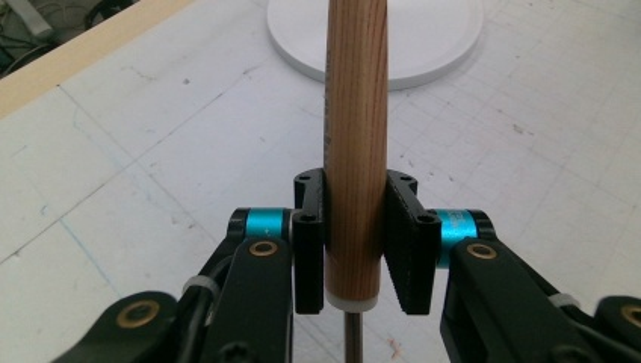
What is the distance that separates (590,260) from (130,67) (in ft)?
1.304

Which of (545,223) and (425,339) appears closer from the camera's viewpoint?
(425,339)

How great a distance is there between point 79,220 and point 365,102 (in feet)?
0.797

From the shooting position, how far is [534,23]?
1.028 ft

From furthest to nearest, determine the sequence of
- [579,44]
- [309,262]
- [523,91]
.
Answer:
[579,44], [523,91], [309,262]

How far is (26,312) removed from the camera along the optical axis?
20.4cm

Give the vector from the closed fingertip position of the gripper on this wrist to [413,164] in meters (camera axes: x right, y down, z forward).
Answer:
(0.060, -0.020, 0.131)

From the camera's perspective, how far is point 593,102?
0.869 ft

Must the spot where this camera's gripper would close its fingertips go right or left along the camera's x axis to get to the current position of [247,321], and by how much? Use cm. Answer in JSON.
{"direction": "left", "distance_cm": 2.1}

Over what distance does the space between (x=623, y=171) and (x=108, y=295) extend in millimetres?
363

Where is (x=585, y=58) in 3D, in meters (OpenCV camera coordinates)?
(0.235, -0.110, 0.289)

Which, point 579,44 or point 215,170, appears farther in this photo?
point 579,44

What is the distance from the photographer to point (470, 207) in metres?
0.226

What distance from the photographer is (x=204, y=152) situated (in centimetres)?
25.7

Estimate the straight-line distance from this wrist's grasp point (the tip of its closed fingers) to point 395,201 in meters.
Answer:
0.028

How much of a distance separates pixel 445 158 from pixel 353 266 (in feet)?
0.586

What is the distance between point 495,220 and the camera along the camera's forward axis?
8.67 inches

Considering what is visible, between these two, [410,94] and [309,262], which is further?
[410,94]

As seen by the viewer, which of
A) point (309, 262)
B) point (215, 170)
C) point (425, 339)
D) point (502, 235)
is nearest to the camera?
point (309, 262)

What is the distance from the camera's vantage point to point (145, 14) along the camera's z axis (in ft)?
1.142

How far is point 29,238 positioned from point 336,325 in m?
0.221

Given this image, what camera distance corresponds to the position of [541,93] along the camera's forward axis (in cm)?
27.2

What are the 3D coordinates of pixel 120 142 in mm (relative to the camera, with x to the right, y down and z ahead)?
(-163, -31, 265)

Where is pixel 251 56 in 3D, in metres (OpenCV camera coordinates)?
(-0.065, -0.117, 0.308)

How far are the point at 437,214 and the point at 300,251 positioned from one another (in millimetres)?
35

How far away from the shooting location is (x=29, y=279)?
214 millimetres

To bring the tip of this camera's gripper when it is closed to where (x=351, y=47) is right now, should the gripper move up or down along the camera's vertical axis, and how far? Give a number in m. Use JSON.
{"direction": "up", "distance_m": 0.041}
